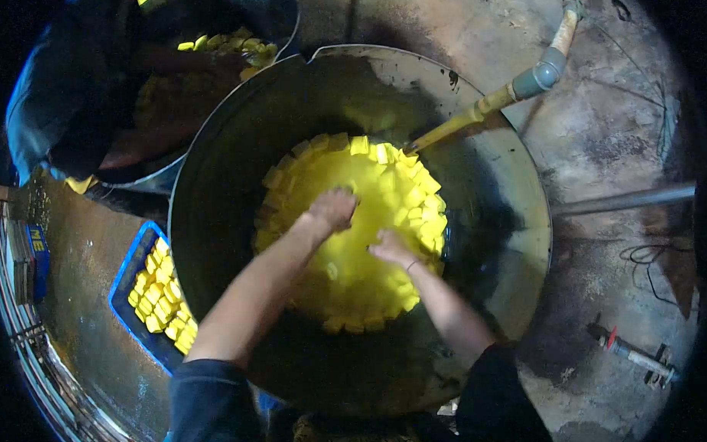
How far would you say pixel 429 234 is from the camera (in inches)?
25.82

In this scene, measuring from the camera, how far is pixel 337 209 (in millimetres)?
388

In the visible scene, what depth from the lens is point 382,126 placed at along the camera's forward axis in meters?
0.662

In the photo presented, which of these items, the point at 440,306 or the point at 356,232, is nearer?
the point at 440,306

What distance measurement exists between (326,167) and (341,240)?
20.8 centimetres

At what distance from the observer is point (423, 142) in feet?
1.700

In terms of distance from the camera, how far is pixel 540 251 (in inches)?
14.17

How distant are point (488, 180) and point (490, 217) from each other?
9.4 centimetres

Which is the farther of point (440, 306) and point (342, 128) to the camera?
point (342, 128)

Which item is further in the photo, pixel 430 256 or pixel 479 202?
pixel 430 256

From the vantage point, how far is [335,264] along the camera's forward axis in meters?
0.630

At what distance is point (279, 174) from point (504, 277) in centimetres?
59.5

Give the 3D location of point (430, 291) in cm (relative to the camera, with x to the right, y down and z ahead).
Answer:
(13.3, 12.2, 38.2)

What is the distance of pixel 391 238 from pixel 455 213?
0.260 meters

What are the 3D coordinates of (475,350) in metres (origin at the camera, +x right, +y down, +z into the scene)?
(0.182, 0.191, 0.278)

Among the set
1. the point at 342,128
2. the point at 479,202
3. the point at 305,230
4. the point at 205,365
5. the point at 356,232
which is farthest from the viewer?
the point at 356,232

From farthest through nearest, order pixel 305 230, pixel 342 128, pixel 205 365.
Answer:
pixel 342 128 → pixel 305 230 → pixel 205 365

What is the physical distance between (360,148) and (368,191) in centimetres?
12.7

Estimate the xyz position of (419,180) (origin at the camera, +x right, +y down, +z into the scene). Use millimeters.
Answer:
(190, -118, 659)

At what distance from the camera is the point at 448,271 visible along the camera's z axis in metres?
0.655

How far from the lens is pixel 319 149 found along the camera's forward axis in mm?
612

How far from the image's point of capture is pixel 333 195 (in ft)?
1.404

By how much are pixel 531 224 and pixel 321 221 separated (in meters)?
0.419
